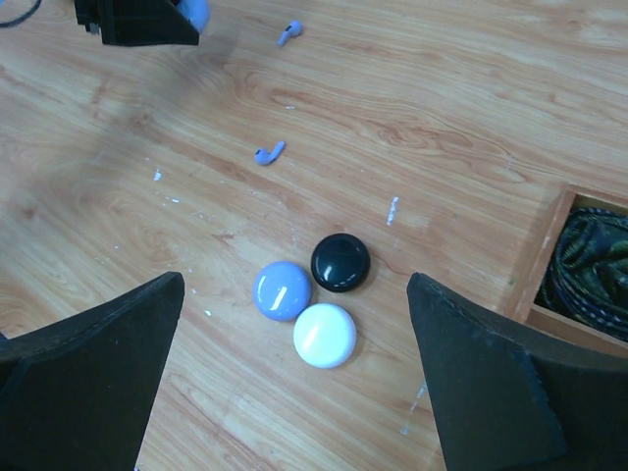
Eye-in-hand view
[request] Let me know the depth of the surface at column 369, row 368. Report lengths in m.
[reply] About 0.294 meters.
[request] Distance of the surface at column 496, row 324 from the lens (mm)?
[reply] About 94 millimeters.
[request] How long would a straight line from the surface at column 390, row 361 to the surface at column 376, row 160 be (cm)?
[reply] About 17.4 centimeters.
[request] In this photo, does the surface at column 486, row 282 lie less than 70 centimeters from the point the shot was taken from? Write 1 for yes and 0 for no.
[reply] 1
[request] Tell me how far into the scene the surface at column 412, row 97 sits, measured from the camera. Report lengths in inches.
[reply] About 14.1 inches.
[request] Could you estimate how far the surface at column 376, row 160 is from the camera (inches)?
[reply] About 13.7 inches.
